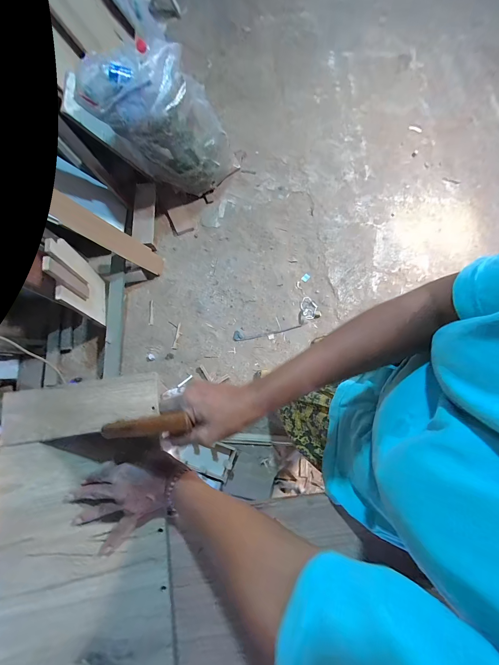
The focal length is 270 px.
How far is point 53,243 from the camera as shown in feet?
2.81

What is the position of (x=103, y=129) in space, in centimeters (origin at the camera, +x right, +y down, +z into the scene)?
(-64.2, -89.3, 117.2)

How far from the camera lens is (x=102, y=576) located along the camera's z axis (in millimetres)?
341

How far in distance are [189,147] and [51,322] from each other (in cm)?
99.4

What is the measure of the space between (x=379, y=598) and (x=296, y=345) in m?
1.07

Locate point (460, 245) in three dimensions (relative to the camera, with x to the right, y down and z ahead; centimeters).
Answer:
(108.0, -44.5, 136.6)

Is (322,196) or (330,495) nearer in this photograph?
(330,495)

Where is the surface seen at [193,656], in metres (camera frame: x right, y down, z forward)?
(-0.070, 0.406, 0.334)

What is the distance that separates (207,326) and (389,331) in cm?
103.4

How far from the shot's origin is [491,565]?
0.14 meters

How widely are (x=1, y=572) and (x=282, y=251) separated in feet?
4.36

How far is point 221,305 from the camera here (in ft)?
4.14

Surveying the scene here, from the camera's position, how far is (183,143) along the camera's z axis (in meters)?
1.12

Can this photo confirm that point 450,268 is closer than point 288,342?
No

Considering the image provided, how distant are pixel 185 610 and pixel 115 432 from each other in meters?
0.25

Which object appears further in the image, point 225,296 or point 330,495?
point 225,296

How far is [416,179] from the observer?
1446 mm

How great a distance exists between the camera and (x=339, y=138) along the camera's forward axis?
155.3 cm

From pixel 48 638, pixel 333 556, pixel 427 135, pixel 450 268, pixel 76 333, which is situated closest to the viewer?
pixel 333 556

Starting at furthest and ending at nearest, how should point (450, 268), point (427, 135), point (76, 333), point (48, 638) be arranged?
1. point (427, 135)
2. point (450, 268)
3. point (76, 333)
4. point (48, 638)

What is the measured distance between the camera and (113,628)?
0.33 meters

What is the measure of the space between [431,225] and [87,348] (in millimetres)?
1781

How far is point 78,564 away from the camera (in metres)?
0.34
